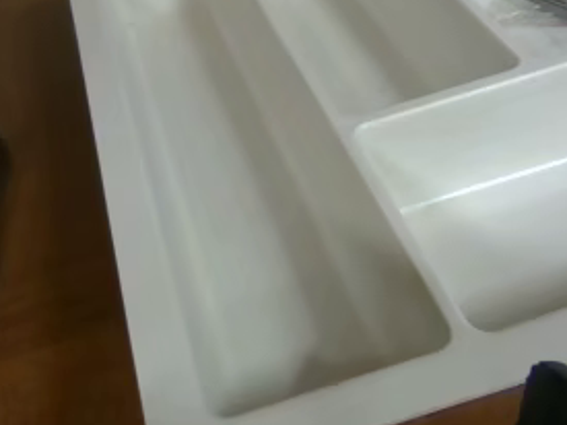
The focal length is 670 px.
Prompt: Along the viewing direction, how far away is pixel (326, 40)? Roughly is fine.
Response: 0.37 meters

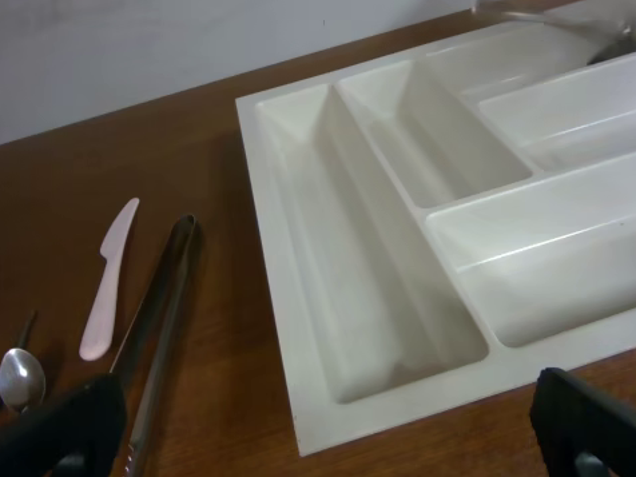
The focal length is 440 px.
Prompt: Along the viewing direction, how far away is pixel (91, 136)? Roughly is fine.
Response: 0.53 meters

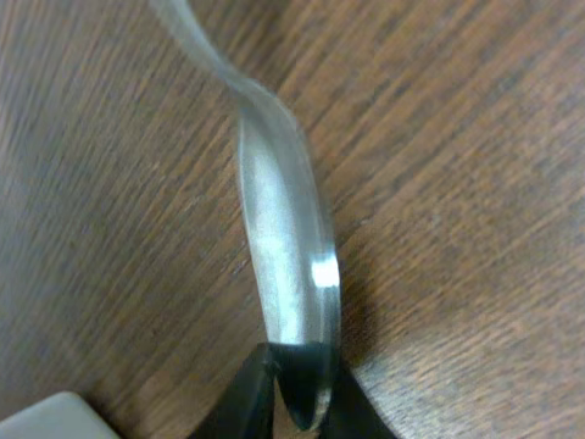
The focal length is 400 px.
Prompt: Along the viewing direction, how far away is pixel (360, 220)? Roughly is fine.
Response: 0.08 meters

